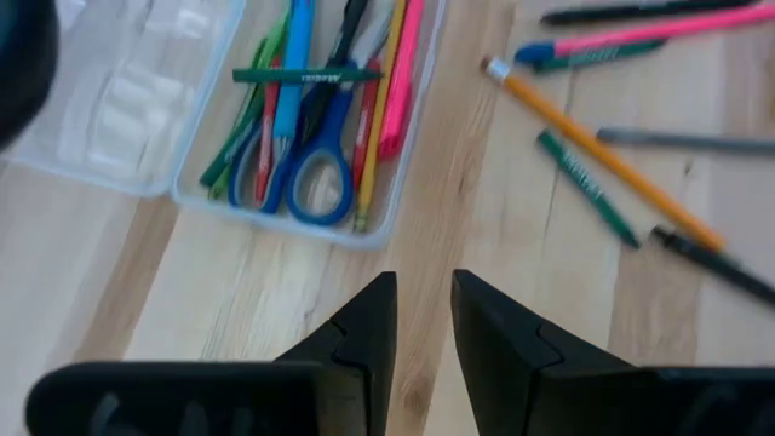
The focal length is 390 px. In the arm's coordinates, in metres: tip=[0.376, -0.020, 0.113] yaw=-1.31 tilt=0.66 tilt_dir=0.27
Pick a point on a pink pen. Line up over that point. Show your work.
Pink pen: pixel (396, 108)
Where the gripper would land: (411, 319)
Offset right in the picture ≈ -0.007 m
Offset up in the picture ≈ 0.125 m
Picture right, in the arm's axes = (cos(yaw), sin(yaw)) = (cos(-1.31), sin(-1.31)) = (0.258, -0.966)
Picture up, in the arm's axes = (-sin(yaw), cos(yaw)) = (0.966, 0.258)
Move = offset right × picture right + offset up × picture up = -0.007 × (0.258, -0.966) + 0.125 × (0.966, 0.258) = (0.119, 0.039) m
Goal = tip + move = (0.376, -0.020) + (0.119, 0.039) = (0.495, 0.019) m
Length of the move = √(0.119² + 0.039²) = 0.125 m
Already lined up (within 0.02 m)? 0.125 ≥ 0.02, so no
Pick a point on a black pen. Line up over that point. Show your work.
Black pen: pixel (709, 259)
Where the gripper would land: (411, 319)
Offset right in the picture ≈ 0.168 m
Offset up in the picture ≈ 0.031 m
Picture right, in the arm's axes = (cos(yaw), sin(yaw)) = (cos(-1.31), sin(-1.31)) = (0.258, -0.966)
Picture up, in the arm's axes = (-sin(yaw), cos(yaw)) = (0.966, 0.258)
Move = offset right × picture right + offset up × picture up = 0.168 × (0.258, -0.966) + 0.031 × (0.966, 0.258) = (0.073, -0.154) m
Goal = tip + move = (0.376, -0.020) + (0.073, -0.154) = (0.449, -0.174) m
Length of the move = √(0.073² + (-0.154)²) = 0.170 m
Already lined up (within 0.02 m)? 0.170 ≥ 0.02, so no
